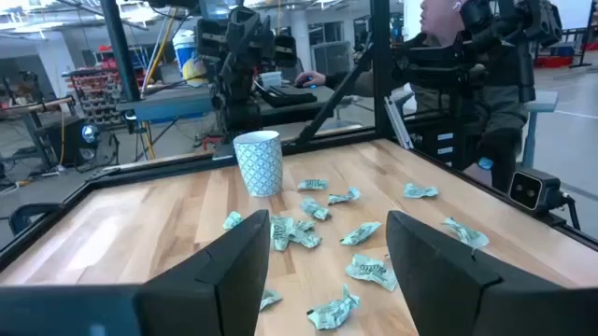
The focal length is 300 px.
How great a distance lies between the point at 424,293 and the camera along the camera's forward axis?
3.14 inches

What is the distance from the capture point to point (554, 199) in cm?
36.0

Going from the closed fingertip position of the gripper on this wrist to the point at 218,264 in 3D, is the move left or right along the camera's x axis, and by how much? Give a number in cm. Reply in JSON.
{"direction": "left", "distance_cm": 2.8}

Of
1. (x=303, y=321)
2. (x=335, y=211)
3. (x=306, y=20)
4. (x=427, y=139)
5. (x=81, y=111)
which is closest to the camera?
(x=303, y=321)

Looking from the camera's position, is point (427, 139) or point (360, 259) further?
point (427, 139)

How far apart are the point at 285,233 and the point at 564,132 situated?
130.33 inches

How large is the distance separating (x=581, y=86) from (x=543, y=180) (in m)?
4.784

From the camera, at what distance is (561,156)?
7.487 feet

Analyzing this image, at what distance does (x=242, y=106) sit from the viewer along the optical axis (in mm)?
692

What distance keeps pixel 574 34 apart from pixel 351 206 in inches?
193.50

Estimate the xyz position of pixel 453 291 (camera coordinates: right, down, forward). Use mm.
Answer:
(34, 27, 67)

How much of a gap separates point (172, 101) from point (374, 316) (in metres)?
0.973

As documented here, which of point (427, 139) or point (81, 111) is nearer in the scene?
point (427, 139)

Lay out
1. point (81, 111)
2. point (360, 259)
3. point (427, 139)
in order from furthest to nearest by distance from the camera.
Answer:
point (81, 111), point (427, 139), point (360, 259)

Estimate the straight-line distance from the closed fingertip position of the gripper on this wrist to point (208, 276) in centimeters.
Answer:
5.7

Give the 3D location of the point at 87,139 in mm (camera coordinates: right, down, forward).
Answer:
(-2517, -366, 3520)

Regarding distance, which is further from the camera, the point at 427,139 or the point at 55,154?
the point at 55,154

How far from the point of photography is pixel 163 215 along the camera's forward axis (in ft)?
1.644

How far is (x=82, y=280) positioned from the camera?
0.363 meters

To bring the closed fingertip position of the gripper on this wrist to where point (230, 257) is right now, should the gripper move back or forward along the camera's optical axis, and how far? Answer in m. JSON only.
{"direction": "back", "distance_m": 0.039}

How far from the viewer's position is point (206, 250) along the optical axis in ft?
0.242

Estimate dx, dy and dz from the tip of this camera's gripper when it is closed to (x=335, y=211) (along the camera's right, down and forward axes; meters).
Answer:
(0.041, 0.041, 0.339)

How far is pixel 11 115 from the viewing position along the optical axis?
3248 millimetres

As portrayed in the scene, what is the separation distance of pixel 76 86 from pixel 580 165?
16.340ft

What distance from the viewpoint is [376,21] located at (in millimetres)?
672

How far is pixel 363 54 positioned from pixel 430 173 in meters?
0.338

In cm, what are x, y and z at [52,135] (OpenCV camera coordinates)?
(-283.5, -39.8, 340.9)
